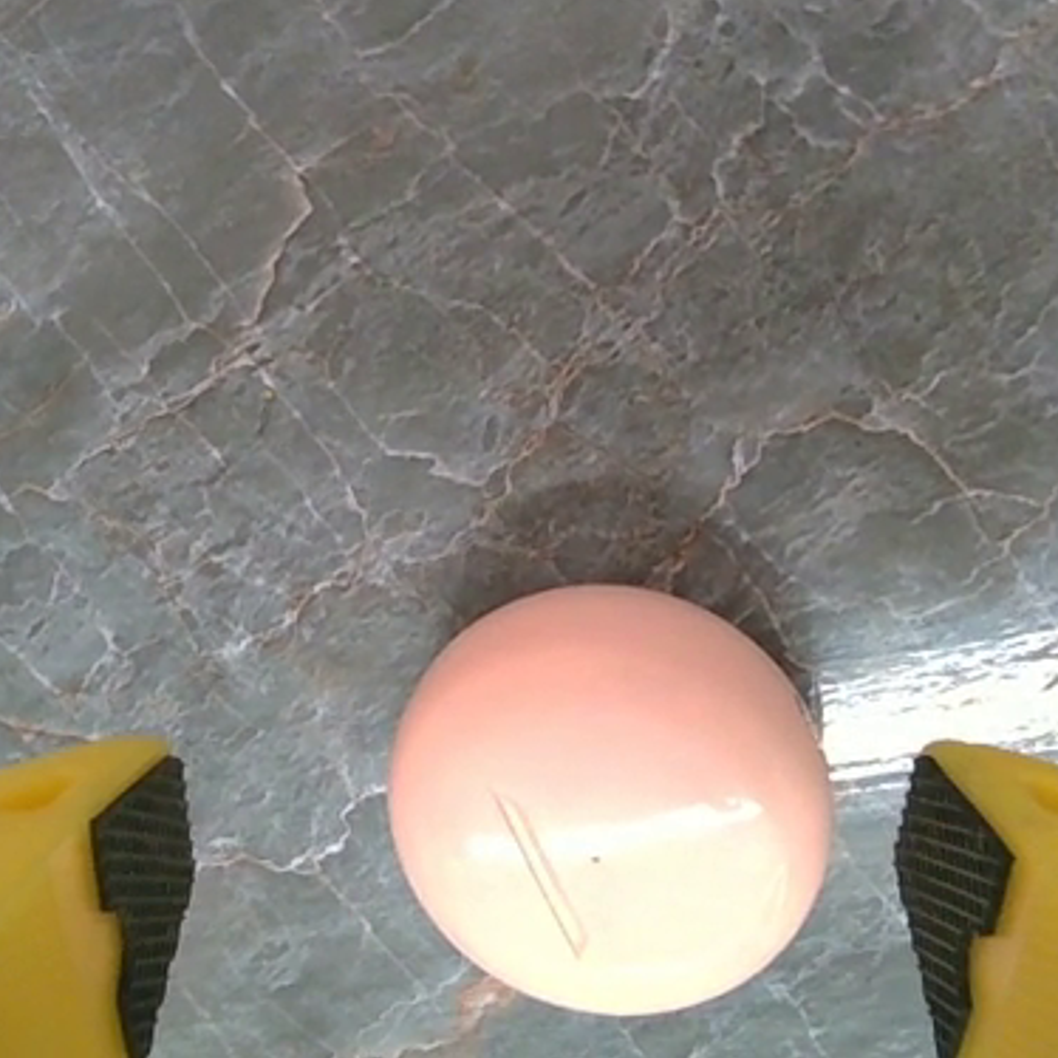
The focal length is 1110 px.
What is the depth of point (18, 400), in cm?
14.0
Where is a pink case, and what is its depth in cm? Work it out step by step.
Location: (612, 793)
Endpoints: (388, 800), (830, 800)
Size in the image = 830 - 388 = 442 px
True size ≈ 4.8 cm
Depth = focal length × true size / size in the image = 1110 × 4.8 / 442 = 12.1 cm
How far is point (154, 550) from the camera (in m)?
0.142
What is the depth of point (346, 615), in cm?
13.8
